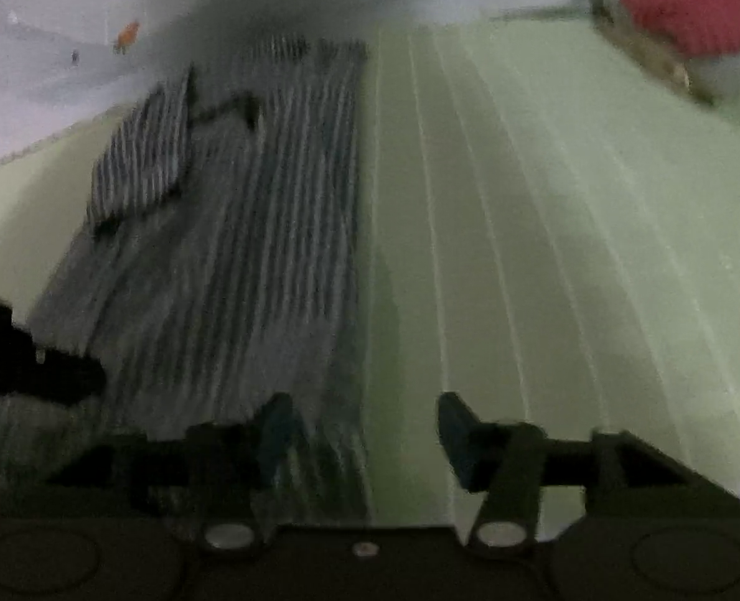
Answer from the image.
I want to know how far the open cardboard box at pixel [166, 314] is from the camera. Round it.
I can't answer that: there isn't an open cardboard box in the photo.

